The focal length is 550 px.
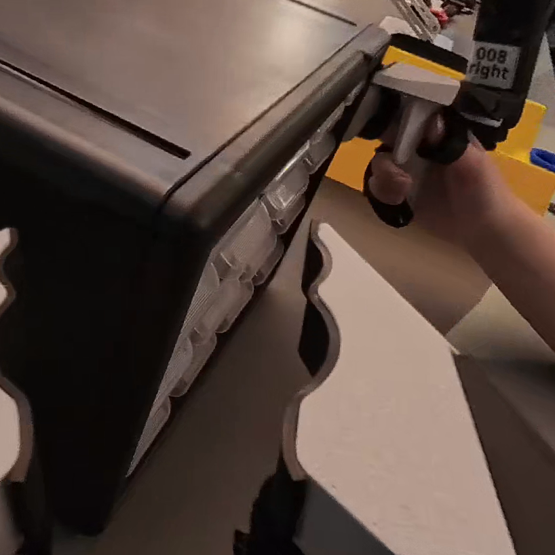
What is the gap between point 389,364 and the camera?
93mm

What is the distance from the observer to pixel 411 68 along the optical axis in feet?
1.19

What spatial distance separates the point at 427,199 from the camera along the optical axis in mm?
490

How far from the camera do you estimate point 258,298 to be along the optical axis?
452 millimetres

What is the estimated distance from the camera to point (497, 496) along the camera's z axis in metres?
0.07

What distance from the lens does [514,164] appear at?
0.59 m

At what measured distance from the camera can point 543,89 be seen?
131.3cm

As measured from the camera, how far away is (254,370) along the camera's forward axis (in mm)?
398

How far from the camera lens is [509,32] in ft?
1.44
